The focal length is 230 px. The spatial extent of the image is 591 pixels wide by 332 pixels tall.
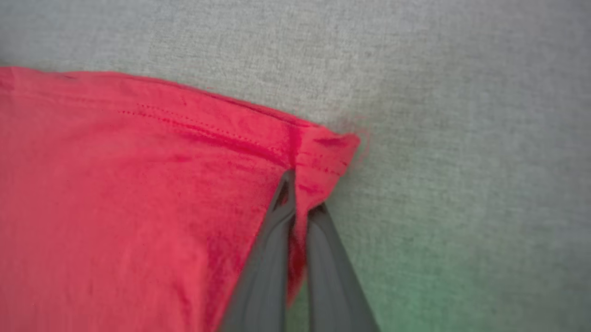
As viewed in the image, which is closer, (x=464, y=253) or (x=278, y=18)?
(x=464, y=253)

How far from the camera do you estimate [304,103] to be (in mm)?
109

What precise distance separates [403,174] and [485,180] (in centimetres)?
3.1

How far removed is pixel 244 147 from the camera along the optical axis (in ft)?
0.349

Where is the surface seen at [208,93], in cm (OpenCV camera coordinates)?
(-4.4, -3.6, 11.3)

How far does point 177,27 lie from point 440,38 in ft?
0.441

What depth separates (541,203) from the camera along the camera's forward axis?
0.083 m

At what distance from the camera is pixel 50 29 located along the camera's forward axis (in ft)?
0.441

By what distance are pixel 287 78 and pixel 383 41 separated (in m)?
0.047

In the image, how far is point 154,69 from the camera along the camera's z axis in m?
0.122

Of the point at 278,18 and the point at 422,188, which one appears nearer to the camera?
the point at 422,188

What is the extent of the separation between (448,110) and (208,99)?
0.108m

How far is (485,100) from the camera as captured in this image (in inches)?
3.53

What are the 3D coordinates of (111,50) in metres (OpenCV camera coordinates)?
(-0.109, -0.068, 0.130)

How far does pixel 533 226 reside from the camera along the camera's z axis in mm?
84

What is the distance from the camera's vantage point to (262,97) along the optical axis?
0.112 m

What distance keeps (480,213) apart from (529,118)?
4.3 centimetres

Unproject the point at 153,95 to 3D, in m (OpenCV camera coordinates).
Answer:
(-0.071, -0.034, 0.111)

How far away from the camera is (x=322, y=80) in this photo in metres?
0.108

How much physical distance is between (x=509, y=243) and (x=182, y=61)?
17.4cm
